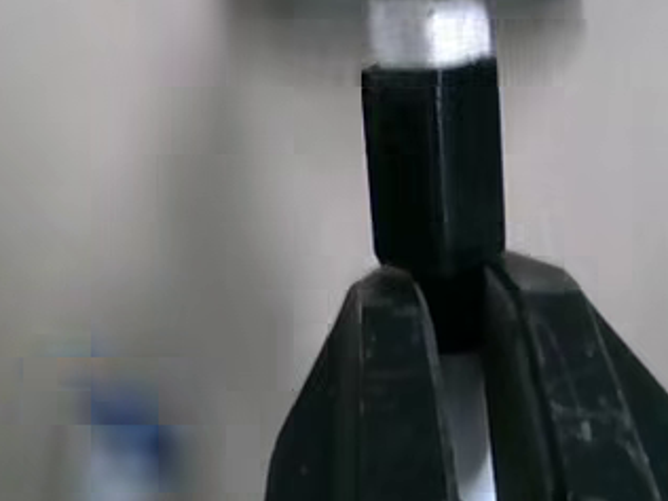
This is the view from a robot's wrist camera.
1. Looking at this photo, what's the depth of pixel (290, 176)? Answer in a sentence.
Along the camera's viewing axis, pixel (290, 176) is 15.6 centimeters out.
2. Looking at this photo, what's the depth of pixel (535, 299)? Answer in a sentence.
Along the camera's viewing axis, pixel (535, 299) is 8.3 centimeters out.
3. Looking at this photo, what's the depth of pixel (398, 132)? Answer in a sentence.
Along the camera's viewing axis, pixel (398, 132) is 9.4 centimeters out.
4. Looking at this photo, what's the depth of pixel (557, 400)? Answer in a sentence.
Along the camera's viewing axis, pixel (557, 400) is 6.9 centimeters out.
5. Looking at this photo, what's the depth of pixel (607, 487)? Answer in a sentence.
Along the camera's viewing axis, pixel (607, 487) is 6.3 centimeters out.
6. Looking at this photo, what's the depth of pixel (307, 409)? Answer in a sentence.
Along the camera's viewing axis, pixel (307, 409) is 7.4 centimeters out.
